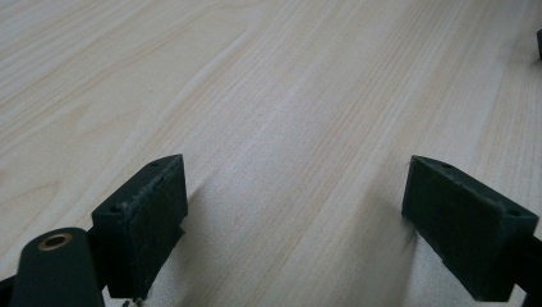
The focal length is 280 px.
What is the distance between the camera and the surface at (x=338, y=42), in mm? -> 147
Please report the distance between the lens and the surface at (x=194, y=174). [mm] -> 110
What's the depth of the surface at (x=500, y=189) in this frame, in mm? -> 107
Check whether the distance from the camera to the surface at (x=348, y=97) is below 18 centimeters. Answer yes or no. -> yes
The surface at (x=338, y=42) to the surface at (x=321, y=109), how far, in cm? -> 4.6
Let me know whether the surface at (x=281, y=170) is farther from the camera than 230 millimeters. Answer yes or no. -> no
